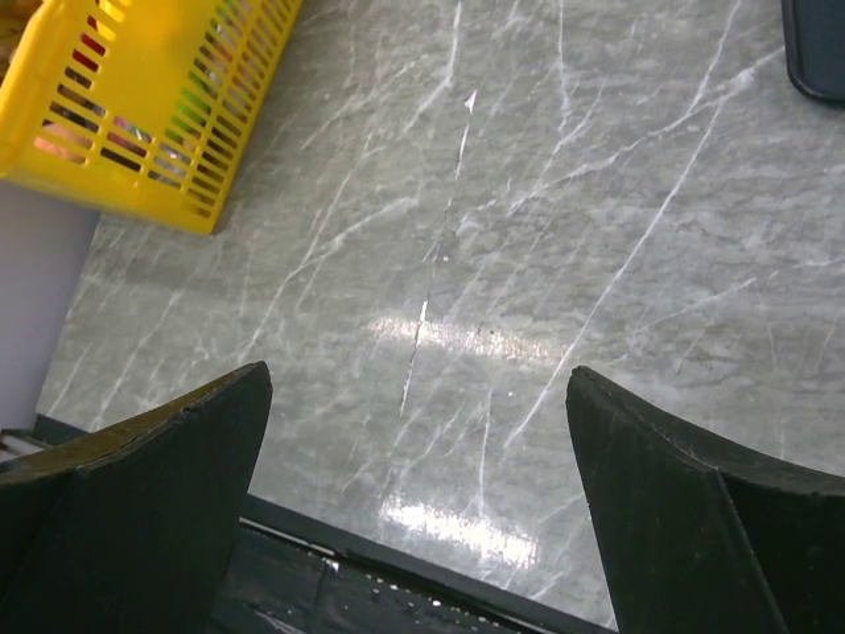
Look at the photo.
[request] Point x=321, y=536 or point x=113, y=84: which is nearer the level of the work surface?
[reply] Point x=321, y=536
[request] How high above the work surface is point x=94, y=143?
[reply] About 6.5 inches
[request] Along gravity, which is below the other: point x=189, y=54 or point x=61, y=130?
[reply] Point x=189, y=54
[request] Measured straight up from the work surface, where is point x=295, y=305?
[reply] About 0.0 inches
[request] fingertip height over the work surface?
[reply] About 11.1 inches
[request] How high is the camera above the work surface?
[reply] About 16.5 inches
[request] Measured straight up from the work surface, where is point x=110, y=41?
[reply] About 7.4 inches
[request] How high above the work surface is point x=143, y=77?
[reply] About 5.9 inches
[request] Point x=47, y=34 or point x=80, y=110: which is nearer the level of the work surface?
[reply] Point x=80, y=110
